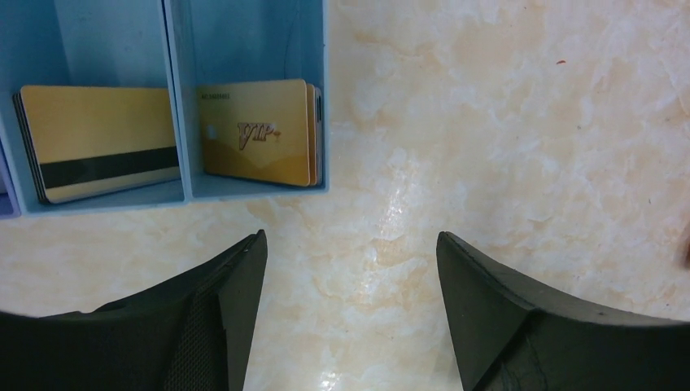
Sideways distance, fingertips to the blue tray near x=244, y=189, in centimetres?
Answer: From here, 5.9 centimetres to the left.
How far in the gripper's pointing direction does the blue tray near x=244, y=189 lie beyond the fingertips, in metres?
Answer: Still 0.047 metres.
